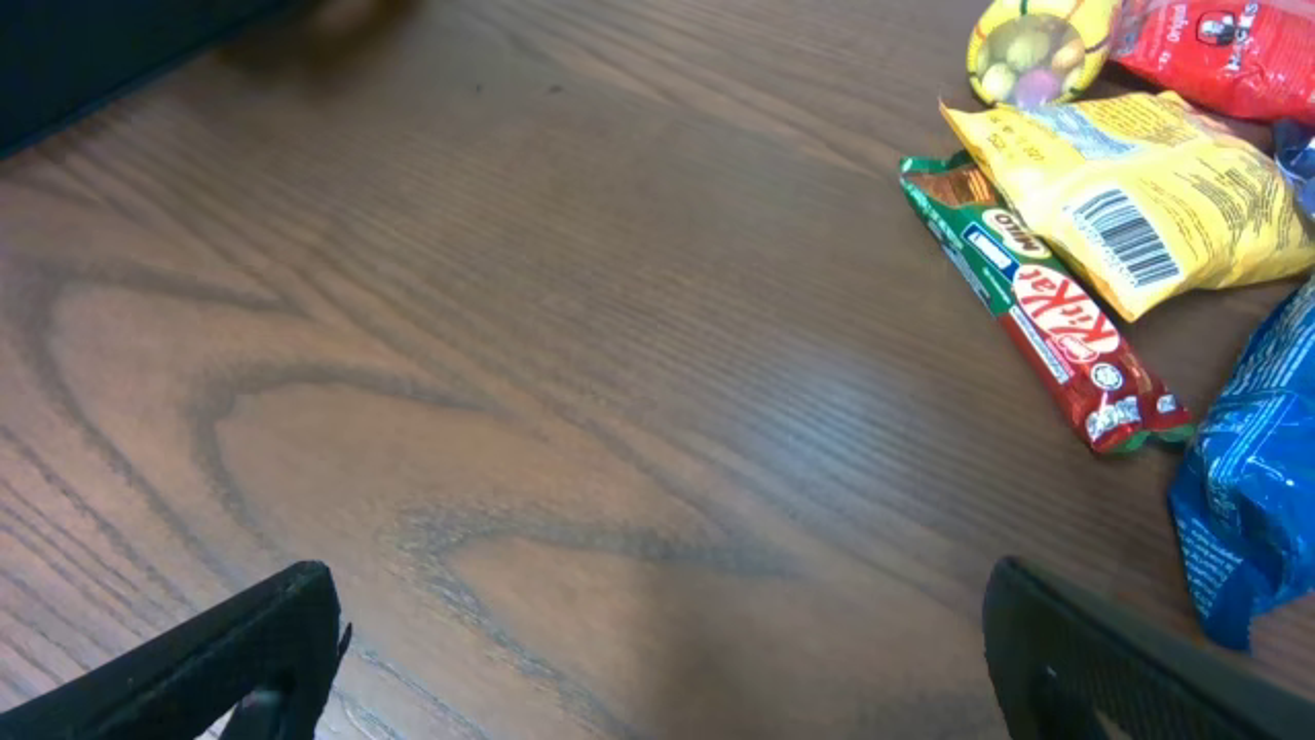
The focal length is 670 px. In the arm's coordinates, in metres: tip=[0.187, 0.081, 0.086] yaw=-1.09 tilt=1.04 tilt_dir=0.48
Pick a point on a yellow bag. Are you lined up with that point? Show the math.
Yellow bag: at (1151, 196)
Going straight down, the gripper lands at: (649, 712)
Offset right in the image: about 0.169 m
Offset up in the image: about 0.152 m
Image right, in the arm's axes = (cos(yaw), sin(yaw)) = (cos(-1.09), sin(-1.09)) = (0.462, -0.887)
Image up, in the arm's axes = (-sin(yaw), cos(yaw)) = (0.887, 0.462)
Move = offset right * image right + offset up * image up = 0.169 * (0.462, -0.887) + 0.152 * (0.887, 0.462) = (0.213, -0.080) m
Goal = tip + move = (0.187, 0.081) + (0.213, -0.080) = (0.400, 0.001) m
Distance to move = sqrt(0.213^2 + (-0.080)^2) = 0.228 m
Lined up (within 0.02 m)? 0.228 >= 0.02, so no
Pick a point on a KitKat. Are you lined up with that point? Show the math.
KitKat: at (1048, 309)
Going straight down, the gripper lands at: (649, 712)
Offset right in the image: about 0.134 m
Offset up in the image: about 0.121 m
Image right, in the arm's axes = (cos(yaw), sin(yaw)) = (cos(-1.09), sin(-1.09)) = (0.462, -0.887)
Image up, in the arm's axes = (-sin(yaw), cos(yaw)) = (0.887, 0.462)
Move = offset right * image right + offset up * image up = 0.134 * (0.462, -0.887) + 0.121 * (0.887, 0.462) = (0.169, -0.063) m
Goal = tip + move = (0.187, 0.081) + (0.169, -0.063) = (0.356, 0.018) m
Distance to move = sqrt(0.169^2 + (-0.063)^2) = 0.180 m
Lined up (within 0.02 m)? 0.180 >= 0.02, so no
